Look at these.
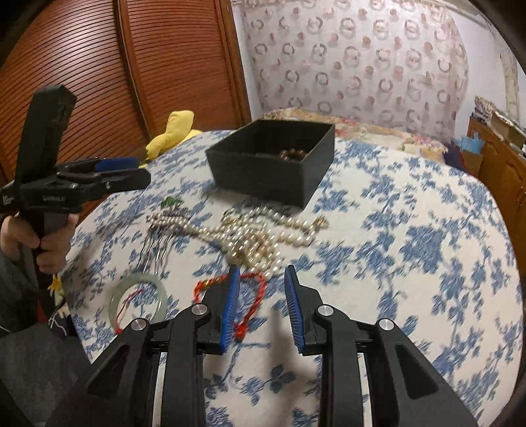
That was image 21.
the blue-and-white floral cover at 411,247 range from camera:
15.4 centimetres.
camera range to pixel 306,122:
26.3 centimetres.
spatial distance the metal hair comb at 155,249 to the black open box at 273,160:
16.0 centimetres.
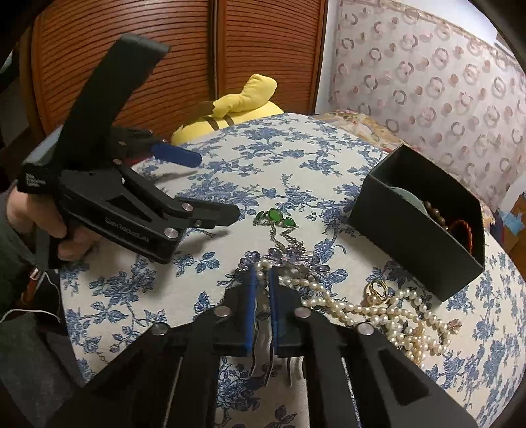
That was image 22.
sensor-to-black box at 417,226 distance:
11.9 centimetres.
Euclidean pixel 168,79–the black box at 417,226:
83.6 centimetres.
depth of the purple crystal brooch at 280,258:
15.4 centimetres.
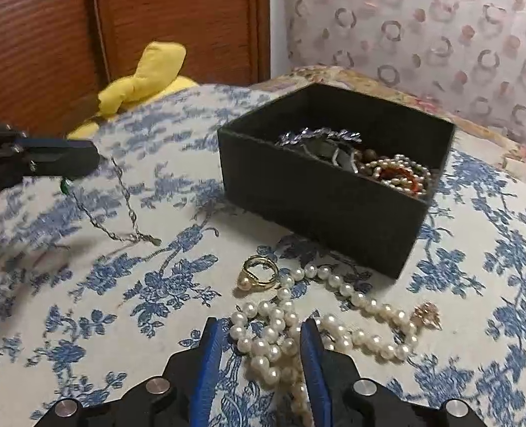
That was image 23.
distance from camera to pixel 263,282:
16.5 centimetres.
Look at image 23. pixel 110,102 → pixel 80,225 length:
45.6 centimetres.
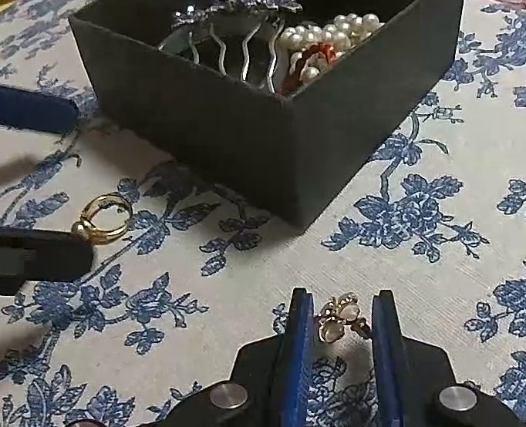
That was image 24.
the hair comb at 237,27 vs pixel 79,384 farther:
The hair comb at 237,27.
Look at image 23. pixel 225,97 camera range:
39.5 centimetres.
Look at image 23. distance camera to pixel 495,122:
151.9 centimetres.
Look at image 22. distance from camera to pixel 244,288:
9.9 centimetres.
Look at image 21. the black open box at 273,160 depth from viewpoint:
18.9 centimetres.
